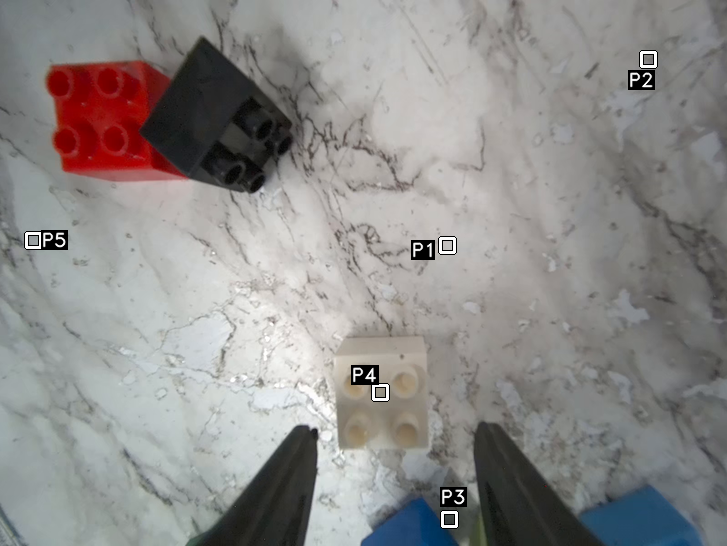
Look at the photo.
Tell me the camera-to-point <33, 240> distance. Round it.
about 0.14 m
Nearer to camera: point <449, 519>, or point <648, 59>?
point <648, 59>
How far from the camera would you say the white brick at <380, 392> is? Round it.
about 0.12 m
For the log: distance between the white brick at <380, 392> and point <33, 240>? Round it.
about 0.15 m
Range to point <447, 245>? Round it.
about 0.12 m
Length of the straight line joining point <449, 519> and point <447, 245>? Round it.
about 0.11 m
